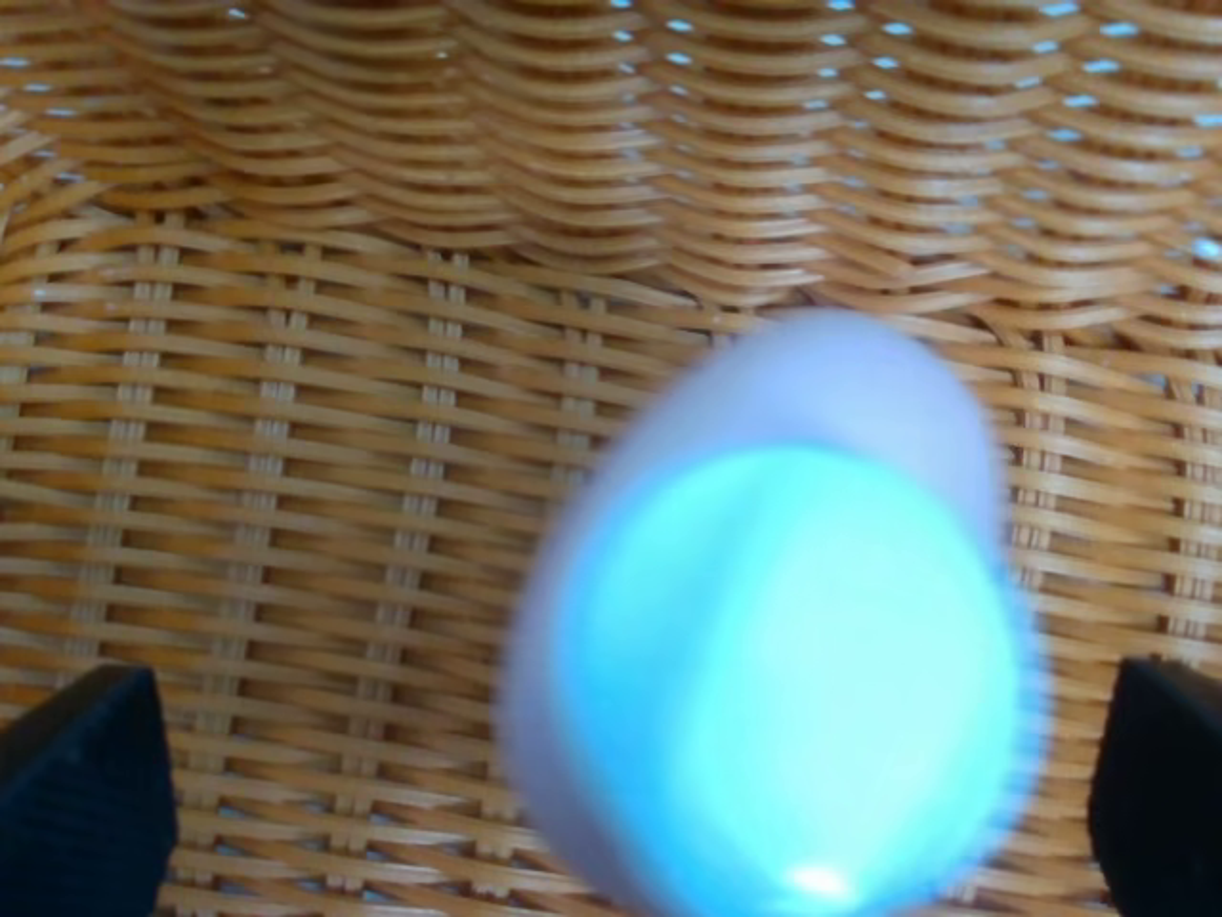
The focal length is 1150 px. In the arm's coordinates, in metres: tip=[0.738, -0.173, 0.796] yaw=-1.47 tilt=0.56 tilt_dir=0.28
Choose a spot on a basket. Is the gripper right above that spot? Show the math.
Basket: at (354, 266)
Spot straight below the gripper: (678, 724)
Offset right in the image: about -0.052 m
Offset up in the image: about 0.074 m
Image right, in the arm's axes = (cos(yaw), sin(yaw)) = (cos(-1.47), sin(-1.47)) = (0.101, -0.995)
Image up, in the arm's axes = (-sin(yaw), cos(yaw)) = (0.995, 0.101)
Move = offset right * image right + offset up * image up = -0.052 * (0.101, -0.995) + 0.074 * (0.995, 0.101) = (0.068, 0.059) m
Target = tip + move = (0.738, -0.173) + (0.068, 0.059) = (0.806, -0.114) m
Length of the move = sqrt(0.068^2 + 0.059^2) = 0.090 m
Lined up (within 0.02 m)? 0.090 >= 0.02, so no
